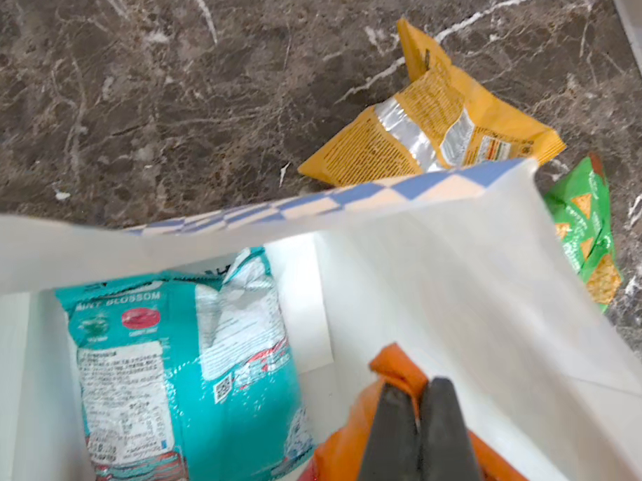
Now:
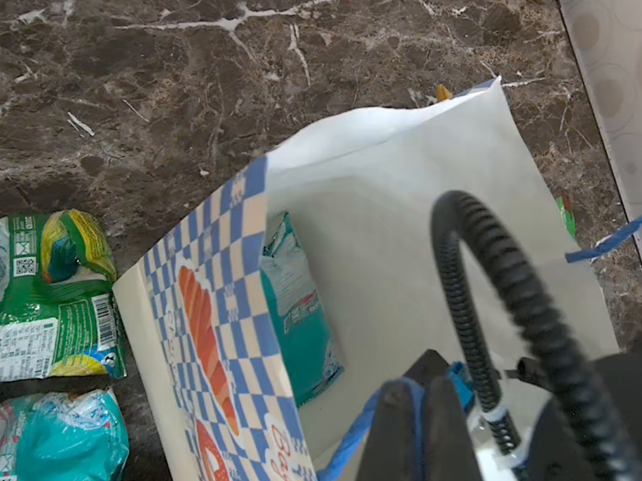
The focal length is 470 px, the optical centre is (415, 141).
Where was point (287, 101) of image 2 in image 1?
[184, 71]
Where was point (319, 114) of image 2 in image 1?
[234, 84]
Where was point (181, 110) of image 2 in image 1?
[16, 107]
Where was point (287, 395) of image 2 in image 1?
moved
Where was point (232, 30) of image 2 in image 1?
out of view
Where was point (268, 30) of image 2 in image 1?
out of view
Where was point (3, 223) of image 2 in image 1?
out of view
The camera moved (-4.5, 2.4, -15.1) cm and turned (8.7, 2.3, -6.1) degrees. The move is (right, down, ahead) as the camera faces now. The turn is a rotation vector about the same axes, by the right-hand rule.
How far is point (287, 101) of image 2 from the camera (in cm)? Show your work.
In image 1: (184, 71)
Lens distortion: small
With the camera's turn undone = (184, 71) rotated by (-8.7, -2.3, 6.1) degrees = (169, 117)
Parallax in x = 169 − 287 = -118 px
Pixels from centre = 169 − 415 = -246 px
Depth = (focal length × move right − pixels from centre × move ahead) / parallax = (470 × (-4.5) − (-246) × (-15.1)) / (-118) = (-2115 − 3714.6) / (-118) = -5829.6 / (-118) = 49.4 cm
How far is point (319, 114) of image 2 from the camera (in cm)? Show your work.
In image 1: (234, 84)
Lens distortion: small
With the camera's turn undone = (234, 84) rotated by (-8.7, -2.3, 6.1) degrees = (217, 135)
Parallax in x = 217 − 319 = -102 px
Pixels from centre = 217 − 415 = -198 px
Depth = (focal length × move right − pixels from centre × move ahead) / parallax = (470 × (-4.5) − (-198) × (-15.1)) / (-102) = (-2115 − 2989.8) / (-102) = -5104.8 / (-102) = 50.0 cm
